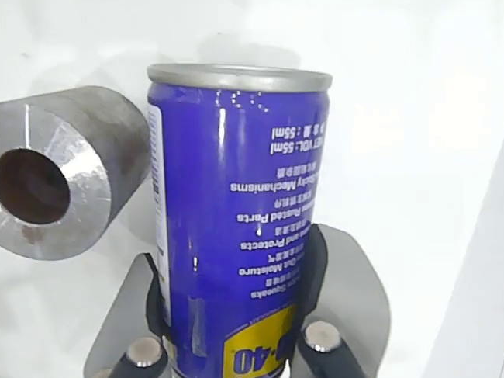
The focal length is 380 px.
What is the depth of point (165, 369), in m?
0.085
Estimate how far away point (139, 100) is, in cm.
12.4
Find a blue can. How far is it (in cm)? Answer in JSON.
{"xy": [236, 136], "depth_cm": 7.7}
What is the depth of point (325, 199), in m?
0.139
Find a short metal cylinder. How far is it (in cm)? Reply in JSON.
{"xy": [43, 172], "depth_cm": 9.5}
